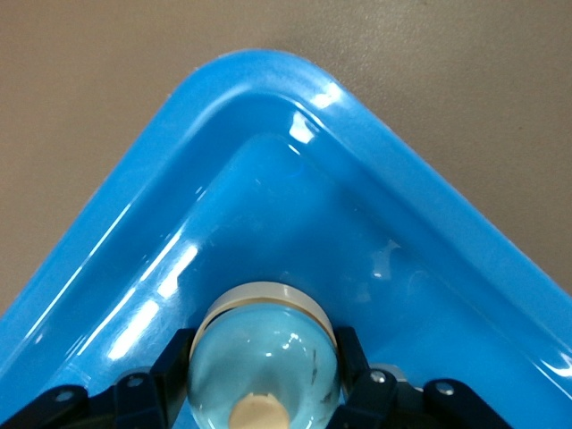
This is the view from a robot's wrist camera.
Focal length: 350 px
far object the spot at (26, 186) vs the rounded corner wall at (258, 85) = spot at (26, 186)
Distance (the rounded corner wall at (258, 85), the blue bell at (265, 354)) (centimetres) = 9
the blue bell at (265, 354) camera depth (centimetres) = 11
